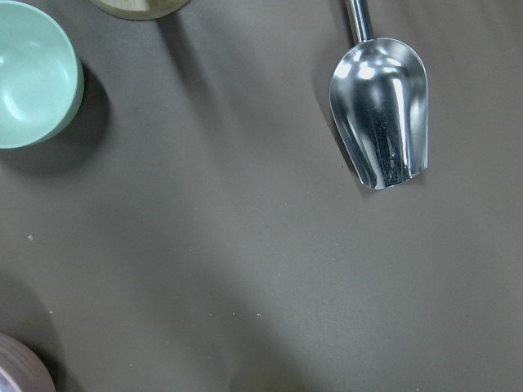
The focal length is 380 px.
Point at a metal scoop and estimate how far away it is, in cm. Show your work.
Position in the image: (378, 82)
Edges: (329, 95), (426, 93)
Size in pixels = √((426 - 329)² + (95 - 93)²) = 97 px
Actual size ≈ 9.4 cm
Depth = focal length · actual size / size in pixels = 380 · 9.4 / 97 = 36.8 cm
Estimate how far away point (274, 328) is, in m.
0.405
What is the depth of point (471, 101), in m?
0.401
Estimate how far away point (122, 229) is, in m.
0.400
